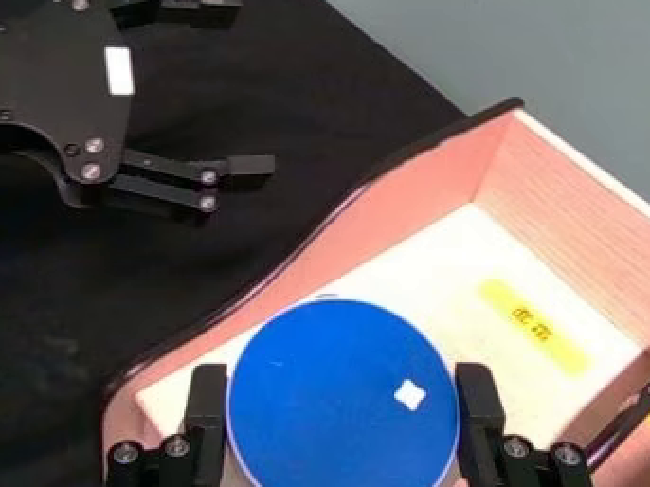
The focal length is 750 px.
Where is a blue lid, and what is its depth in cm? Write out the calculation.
Pixel: (342, 404)
Opposite edges: (228, 413), (455, 413)
Apparent size = 455 - 228 = 227 px
Physical size ≈ 4.6 cm
Distance from the camera = focal length · physical size / apparent size = 750 · 4.6 / 227 = 15.2 cm
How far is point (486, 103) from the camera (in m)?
0.52
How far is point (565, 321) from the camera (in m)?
0.30
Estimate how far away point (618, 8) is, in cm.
42.4
